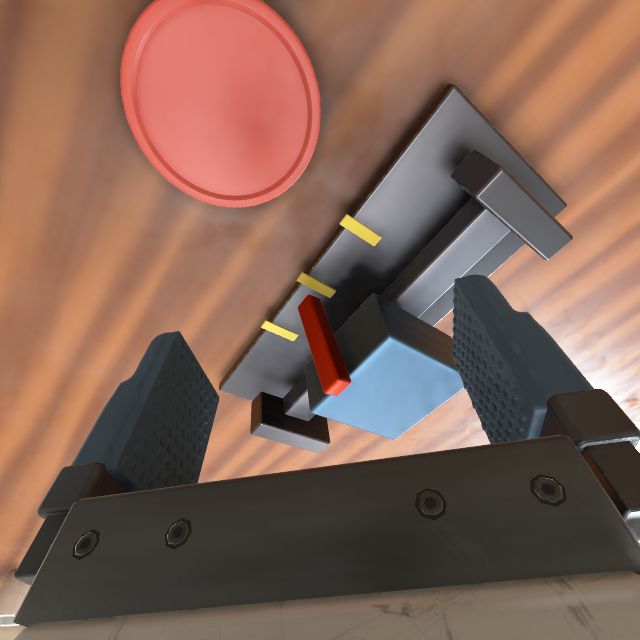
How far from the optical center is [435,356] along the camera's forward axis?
201 millimetres

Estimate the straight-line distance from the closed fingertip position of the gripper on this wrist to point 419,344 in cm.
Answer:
8.7

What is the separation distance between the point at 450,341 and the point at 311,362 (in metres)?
0.094

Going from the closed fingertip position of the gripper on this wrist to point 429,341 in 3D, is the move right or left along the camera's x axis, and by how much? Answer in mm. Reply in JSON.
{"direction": "right", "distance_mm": 65}

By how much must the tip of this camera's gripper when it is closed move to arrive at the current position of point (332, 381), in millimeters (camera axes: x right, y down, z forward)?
(6, 23, 55)

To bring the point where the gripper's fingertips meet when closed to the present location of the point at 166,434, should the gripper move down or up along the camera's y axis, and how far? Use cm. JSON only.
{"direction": "down", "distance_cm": 2.5}

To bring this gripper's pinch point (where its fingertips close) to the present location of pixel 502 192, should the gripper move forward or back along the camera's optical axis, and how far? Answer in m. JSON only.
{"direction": "forward", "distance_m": 0.044}

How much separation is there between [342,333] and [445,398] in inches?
3.05

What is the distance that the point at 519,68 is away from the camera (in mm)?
195

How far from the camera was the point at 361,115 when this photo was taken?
20.1cm

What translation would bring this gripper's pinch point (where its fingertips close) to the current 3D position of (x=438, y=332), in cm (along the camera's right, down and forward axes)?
(7.8, -0.1, 10.3)

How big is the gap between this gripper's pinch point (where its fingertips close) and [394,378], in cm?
9.0

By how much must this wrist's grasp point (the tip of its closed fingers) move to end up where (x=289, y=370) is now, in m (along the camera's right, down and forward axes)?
(-0.027, 0.035, 0.178)

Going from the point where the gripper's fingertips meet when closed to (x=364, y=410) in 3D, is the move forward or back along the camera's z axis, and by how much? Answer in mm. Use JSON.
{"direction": "forward", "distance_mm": 92}

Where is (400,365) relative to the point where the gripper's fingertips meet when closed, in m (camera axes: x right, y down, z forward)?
(0.045, 0.016, 0.068)

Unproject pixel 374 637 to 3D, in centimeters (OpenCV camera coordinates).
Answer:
(0.7, 4.0, 4.5)

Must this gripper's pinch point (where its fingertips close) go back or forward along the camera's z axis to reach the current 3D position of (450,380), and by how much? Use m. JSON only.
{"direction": "forward", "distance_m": 0.082}

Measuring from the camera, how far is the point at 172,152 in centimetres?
19.4

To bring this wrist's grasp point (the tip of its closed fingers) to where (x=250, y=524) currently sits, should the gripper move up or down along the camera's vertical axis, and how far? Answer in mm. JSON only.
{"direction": "down", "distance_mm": 25}

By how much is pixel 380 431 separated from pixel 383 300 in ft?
0.302
